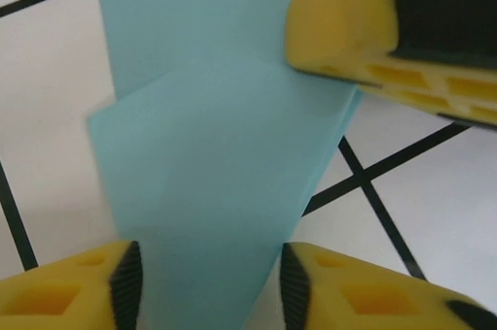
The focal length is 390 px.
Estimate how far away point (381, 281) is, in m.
0.07
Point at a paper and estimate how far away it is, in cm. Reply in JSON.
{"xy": [207, 147], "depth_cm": 11.7}
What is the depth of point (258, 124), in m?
0.12
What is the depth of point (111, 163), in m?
0.12
